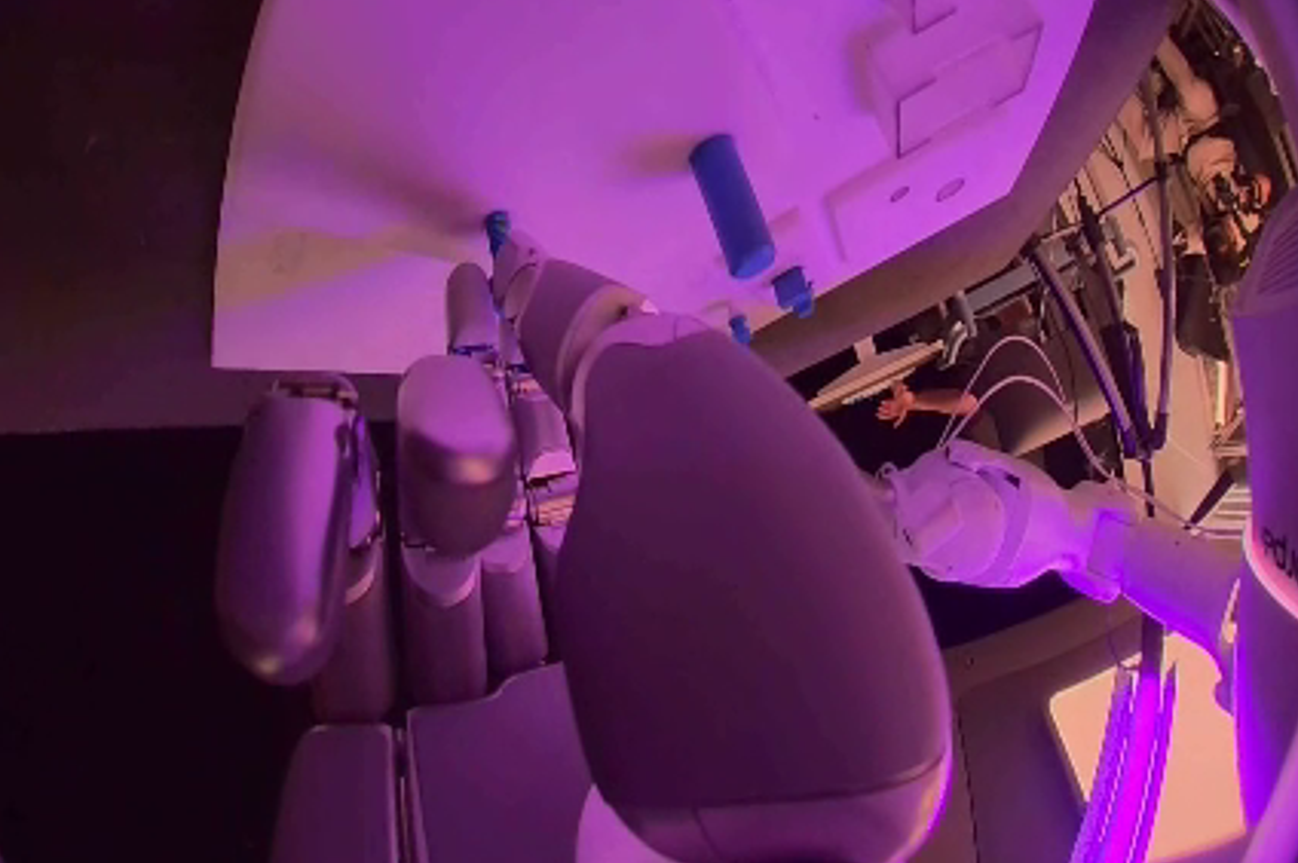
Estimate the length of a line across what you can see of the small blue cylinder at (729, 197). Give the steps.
Physical size ≈ 4.2 cm
Edge pixels: (708, 138), (757, 273)
Size in the image = √((757 - 708)² + (273 - 138)²) = 144 px
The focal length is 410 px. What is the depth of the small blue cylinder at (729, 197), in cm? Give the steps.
Depth = focal length · physical size / size in the image = 410 · 4.2 / 144 = 12.0 cm
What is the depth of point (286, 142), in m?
0.08
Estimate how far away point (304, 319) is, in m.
0.15
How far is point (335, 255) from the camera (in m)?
0.12
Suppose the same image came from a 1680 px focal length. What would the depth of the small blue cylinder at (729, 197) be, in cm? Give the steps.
Depth = focal length · physical size / size in the image = 1680 · 4.2 / 144 = 49.0 cm
